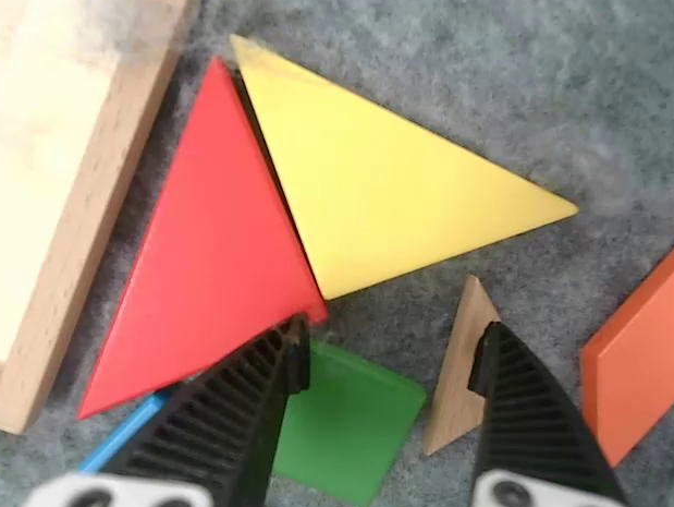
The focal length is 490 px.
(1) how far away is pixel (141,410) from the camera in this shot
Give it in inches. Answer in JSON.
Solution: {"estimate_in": 5.0}
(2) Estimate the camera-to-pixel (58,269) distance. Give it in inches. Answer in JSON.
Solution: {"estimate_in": 4.7}
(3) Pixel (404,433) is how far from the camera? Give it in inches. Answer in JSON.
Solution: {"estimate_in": 5.1}
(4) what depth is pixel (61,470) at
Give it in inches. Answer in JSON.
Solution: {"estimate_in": 5.3}
